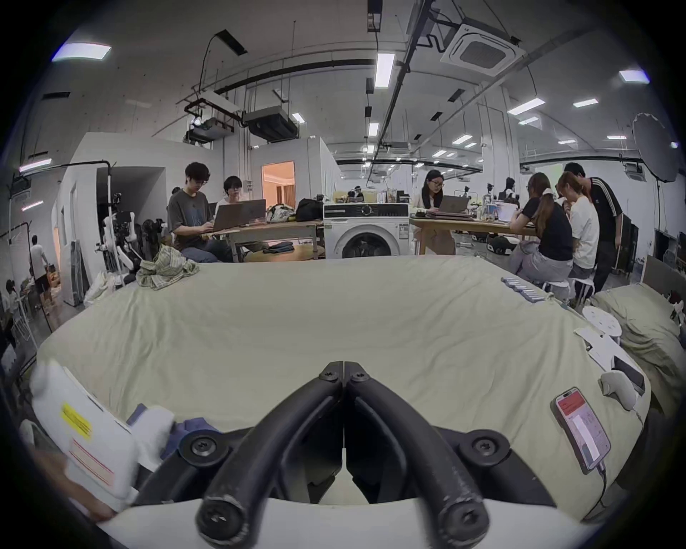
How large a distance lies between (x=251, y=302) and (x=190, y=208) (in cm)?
155.1

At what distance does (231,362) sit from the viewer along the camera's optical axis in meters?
0.320

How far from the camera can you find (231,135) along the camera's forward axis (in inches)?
179.60

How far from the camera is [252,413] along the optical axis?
0.736 ft

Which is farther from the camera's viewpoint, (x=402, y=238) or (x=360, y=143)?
(x=360, y=143)

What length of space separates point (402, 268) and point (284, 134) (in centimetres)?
599.5

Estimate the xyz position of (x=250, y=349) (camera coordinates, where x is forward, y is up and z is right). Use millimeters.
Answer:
(359, -148, -183)

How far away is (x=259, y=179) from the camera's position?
18.522 feet

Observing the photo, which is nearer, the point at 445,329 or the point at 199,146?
the point at 445,329

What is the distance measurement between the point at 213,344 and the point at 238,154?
252.50 inches

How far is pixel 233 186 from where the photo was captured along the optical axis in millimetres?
1875

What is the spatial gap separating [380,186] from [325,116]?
350.6 cm

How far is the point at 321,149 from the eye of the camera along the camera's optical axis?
18.148 feet

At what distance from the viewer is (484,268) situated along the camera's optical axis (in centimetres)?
77.8

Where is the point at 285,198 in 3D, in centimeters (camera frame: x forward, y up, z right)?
(632.7, 254.7, -192.4)

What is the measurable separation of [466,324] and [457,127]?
8.293 meters

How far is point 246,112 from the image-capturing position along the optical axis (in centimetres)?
419.3

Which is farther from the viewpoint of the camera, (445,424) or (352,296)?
(352,296)

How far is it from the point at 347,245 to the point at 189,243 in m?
1.392

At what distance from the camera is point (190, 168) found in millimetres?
1285

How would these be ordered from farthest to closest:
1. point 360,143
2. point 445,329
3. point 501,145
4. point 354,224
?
point 360,143, point 501,145, point 354,224, point 445,329

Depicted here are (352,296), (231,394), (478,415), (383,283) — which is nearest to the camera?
(478,415)

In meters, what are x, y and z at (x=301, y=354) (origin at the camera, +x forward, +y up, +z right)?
(0.352, -0.147, -0.077)
